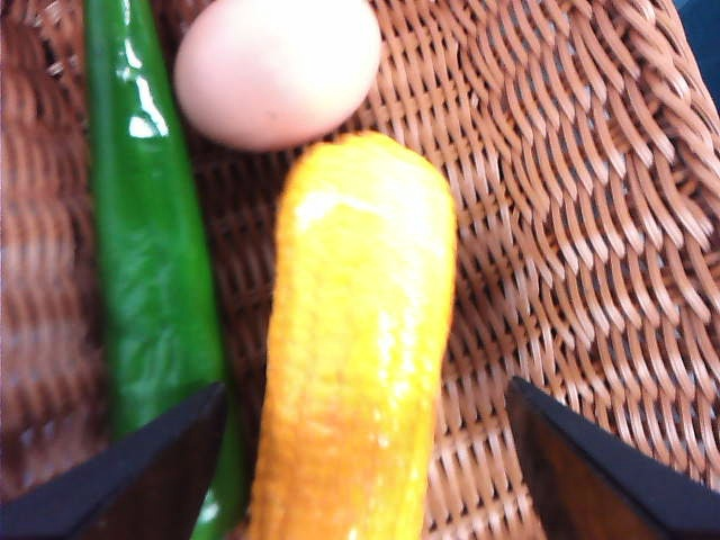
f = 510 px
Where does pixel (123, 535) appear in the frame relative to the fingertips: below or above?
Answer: below
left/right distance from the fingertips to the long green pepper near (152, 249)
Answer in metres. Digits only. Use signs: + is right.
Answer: -0.057
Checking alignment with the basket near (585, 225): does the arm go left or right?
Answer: right
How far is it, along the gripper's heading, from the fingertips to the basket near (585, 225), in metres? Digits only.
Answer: 0.049
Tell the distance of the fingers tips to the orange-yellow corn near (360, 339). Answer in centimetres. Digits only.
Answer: 1.4
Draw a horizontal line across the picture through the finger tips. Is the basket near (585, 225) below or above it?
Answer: above
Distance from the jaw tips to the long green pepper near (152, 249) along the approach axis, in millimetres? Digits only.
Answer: 22
